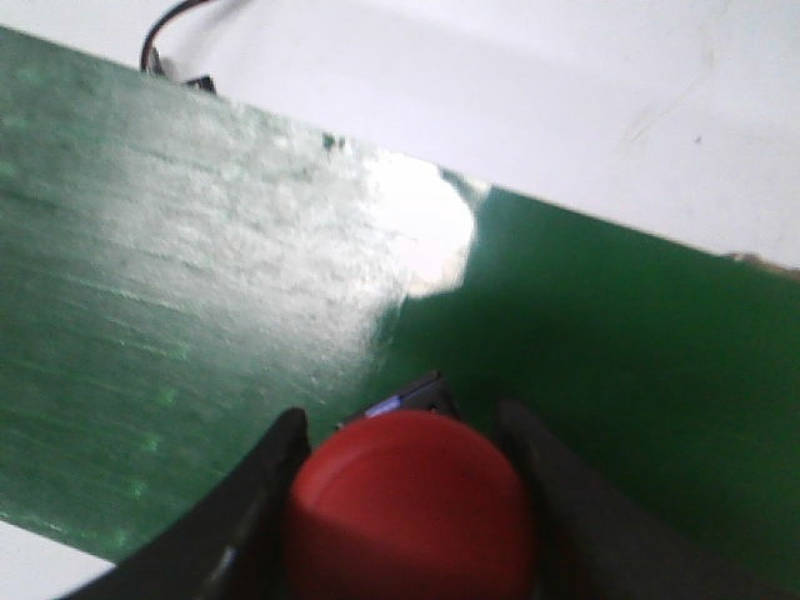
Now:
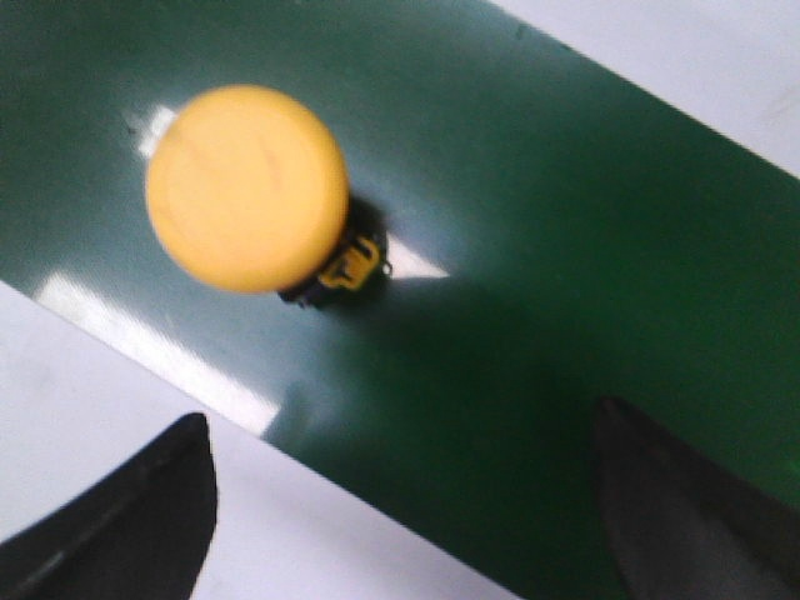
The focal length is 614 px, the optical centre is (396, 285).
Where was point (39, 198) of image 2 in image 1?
out of view
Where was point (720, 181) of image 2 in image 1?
[553, 241]
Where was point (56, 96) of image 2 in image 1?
out of view
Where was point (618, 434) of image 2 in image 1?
on the gripper
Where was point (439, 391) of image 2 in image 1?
hidden
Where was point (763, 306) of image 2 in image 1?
[621, 352]
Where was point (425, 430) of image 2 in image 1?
hidden
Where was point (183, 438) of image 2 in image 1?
on the gripper
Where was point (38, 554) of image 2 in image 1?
on the gripper
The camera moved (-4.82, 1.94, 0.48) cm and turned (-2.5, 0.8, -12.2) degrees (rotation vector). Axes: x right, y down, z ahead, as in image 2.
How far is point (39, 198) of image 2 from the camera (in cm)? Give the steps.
In image 1: out of view, so can't triangulate
Estimated depth ~ 19.1 cm
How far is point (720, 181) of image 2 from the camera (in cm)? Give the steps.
In image 1: (553, 241)
Lens distortion: small
With the camera's turn undone = (553, 241) rotated by (2.5, -0.8, 12.2) degrees = (553, 248)
Disparity in x = 553 - 720 = -167 px
Pixels from centre = 553 - 396 = 157 px
Depth = (focal length * move right - pixels from centre * move ahead) / disparity = (614 * (-4.82) - 157 * 0.48) / (-167) = (-2959.48 - 75.36) / (-167) = -3034.84 / (-167) = 18.2 cm
